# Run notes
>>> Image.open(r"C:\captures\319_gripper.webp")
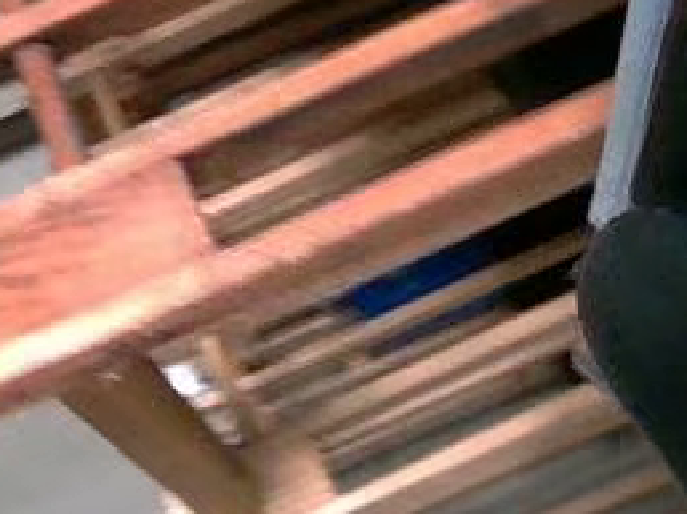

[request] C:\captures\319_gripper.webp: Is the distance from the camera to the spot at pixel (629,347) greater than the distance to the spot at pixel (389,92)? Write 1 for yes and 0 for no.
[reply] 0
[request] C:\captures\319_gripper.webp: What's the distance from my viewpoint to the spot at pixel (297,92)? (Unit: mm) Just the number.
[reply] 199
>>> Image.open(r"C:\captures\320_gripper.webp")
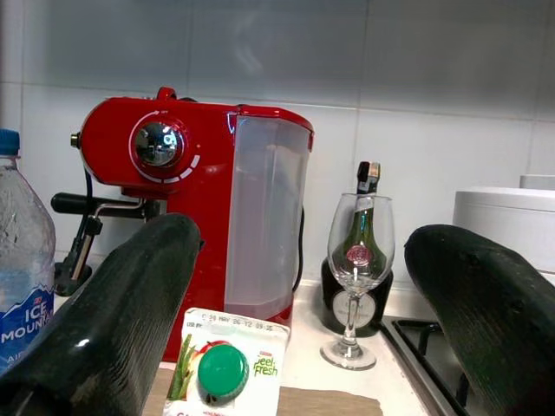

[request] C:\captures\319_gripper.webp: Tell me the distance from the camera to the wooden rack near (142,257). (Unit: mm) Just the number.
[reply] 187
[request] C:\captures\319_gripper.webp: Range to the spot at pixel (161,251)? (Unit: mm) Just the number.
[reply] 188
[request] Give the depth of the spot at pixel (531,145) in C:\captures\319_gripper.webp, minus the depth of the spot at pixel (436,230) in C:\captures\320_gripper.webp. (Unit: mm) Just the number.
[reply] 108
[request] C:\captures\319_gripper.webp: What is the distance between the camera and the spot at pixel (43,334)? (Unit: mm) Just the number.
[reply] 184
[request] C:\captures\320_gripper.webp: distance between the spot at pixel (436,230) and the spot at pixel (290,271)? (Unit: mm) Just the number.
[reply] 333
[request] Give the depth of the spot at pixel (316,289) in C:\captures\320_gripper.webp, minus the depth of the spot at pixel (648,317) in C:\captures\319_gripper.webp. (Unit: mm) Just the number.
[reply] 464
